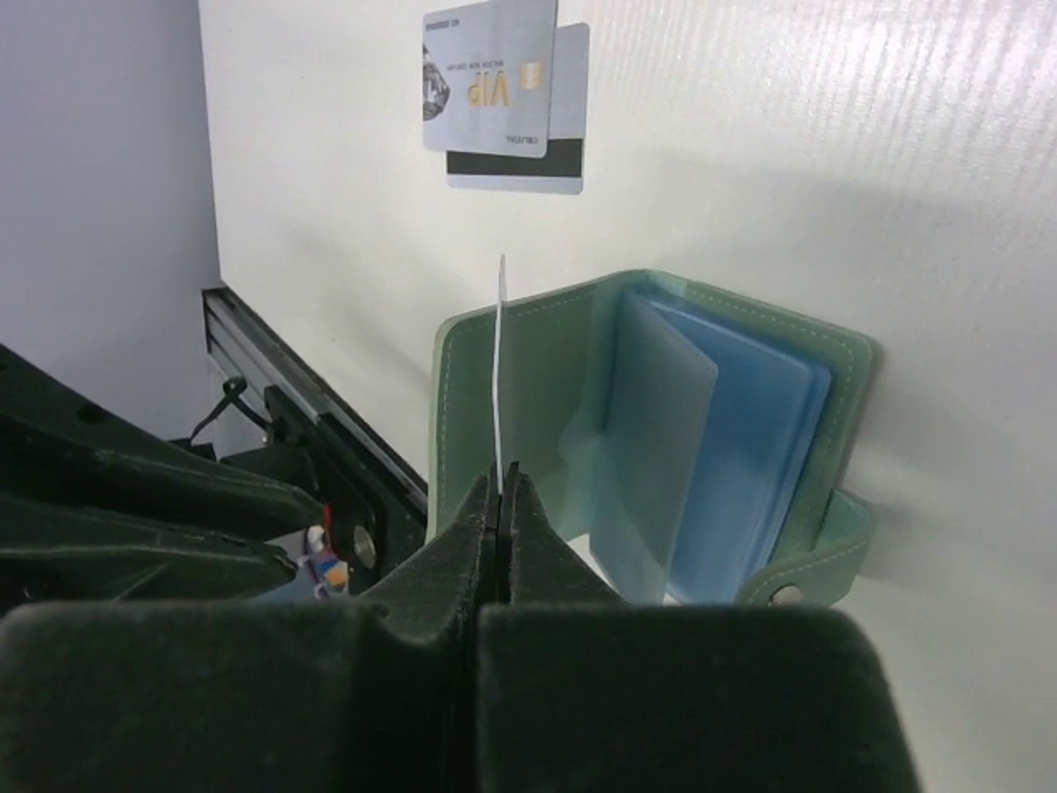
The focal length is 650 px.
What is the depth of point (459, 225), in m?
0.282
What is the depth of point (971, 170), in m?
0.135
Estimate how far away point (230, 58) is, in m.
0.467
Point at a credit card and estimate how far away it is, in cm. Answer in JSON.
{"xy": [486, 50], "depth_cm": 24.6}
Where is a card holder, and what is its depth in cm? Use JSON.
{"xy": [585, 425], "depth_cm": 21.2}
